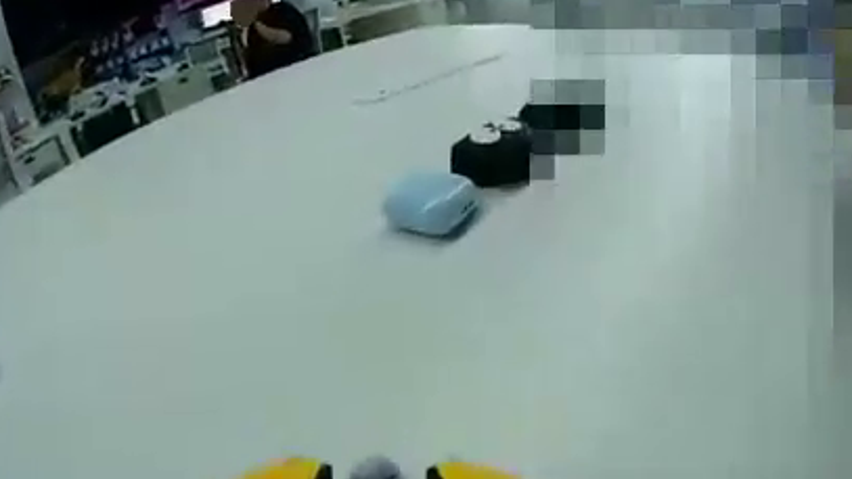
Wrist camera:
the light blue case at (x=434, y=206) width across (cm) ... 5
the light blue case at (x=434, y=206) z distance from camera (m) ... 0.24
